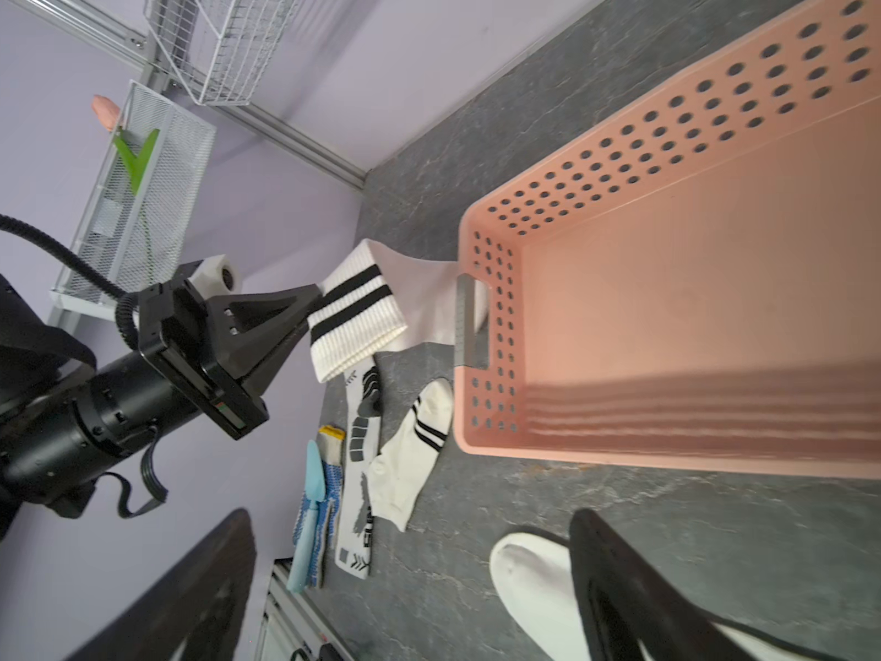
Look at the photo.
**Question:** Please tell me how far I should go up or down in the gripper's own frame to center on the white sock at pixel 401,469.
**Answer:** 264mm down

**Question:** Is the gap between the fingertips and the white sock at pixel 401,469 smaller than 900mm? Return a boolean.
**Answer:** True

